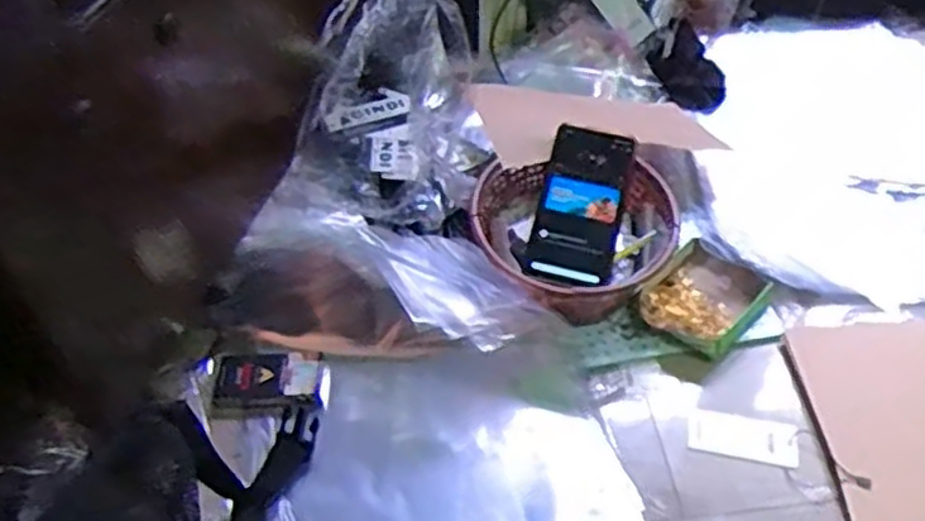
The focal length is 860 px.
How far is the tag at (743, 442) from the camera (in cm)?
72.8
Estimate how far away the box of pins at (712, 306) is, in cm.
80.8
